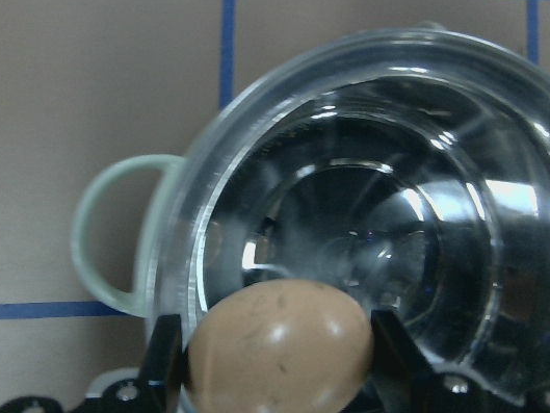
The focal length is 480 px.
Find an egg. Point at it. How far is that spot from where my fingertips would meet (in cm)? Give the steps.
Where the fingertips would meet: at (273, 337), depth ≈ 16.0 cm
Egg: at (283, 345), depth ≈ 13.3 cm
Forward = object depth - fingertip depth = 13.3 - 16.0 = -2.7 cm
Right of the fingertips ≈ 0.1 cm
Down from the fingertips ≈ -0.8 cm
Distance = √(forward² + right² + down²) = √((-2.7)² + 0.1² + (-0.8)²) = 2.8 cm
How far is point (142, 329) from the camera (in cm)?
33.2
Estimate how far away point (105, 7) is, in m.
0.342
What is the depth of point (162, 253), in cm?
22.5
